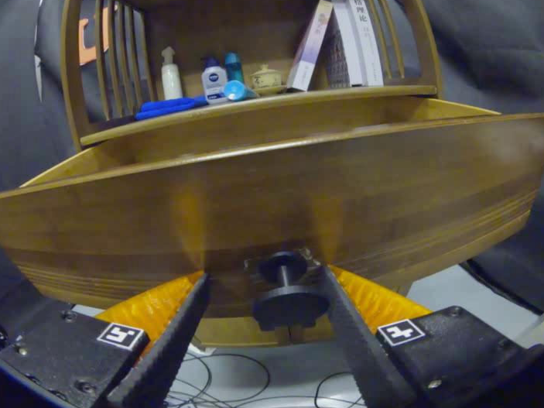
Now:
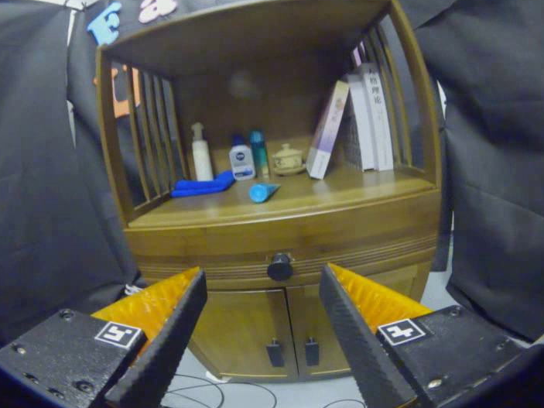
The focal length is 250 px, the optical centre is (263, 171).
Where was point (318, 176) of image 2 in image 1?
[301, 87]
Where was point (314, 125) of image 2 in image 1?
[295, 46]
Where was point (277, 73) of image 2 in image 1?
[255, 1]
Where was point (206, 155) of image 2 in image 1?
[176, 77]
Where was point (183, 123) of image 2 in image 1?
[153, 53]
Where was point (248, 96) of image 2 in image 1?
[223, 22]
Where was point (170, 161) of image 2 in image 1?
[137, 93]
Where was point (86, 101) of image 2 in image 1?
[53, 52]
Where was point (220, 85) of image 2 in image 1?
[194, 13]
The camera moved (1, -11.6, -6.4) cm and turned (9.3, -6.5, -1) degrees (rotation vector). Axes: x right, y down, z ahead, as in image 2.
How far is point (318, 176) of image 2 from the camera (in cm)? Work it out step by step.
Same point in image 1: (301, 87)
Lens distortion: too large to triangulate
Estimated depth ≈ 53.1 cm
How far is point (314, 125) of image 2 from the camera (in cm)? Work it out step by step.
Same point in image 1: (295, 46)
Lens distortion: too large to triangulate
Estimated depth ≈ 67.7 cm
